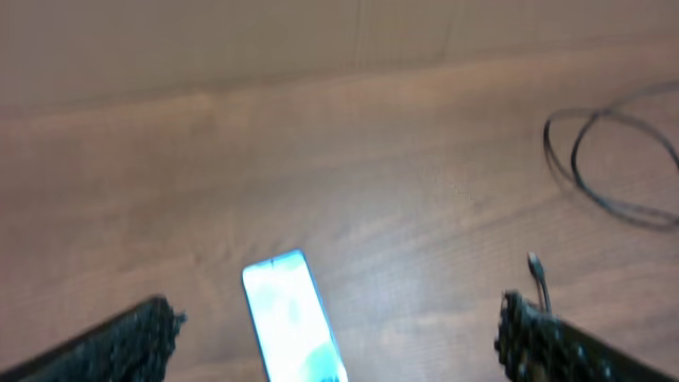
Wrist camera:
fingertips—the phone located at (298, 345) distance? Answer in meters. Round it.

0.30 m

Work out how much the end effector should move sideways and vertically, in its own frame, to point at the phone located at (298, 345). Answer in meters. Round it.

left: 0.04 m, down: 0.23 m

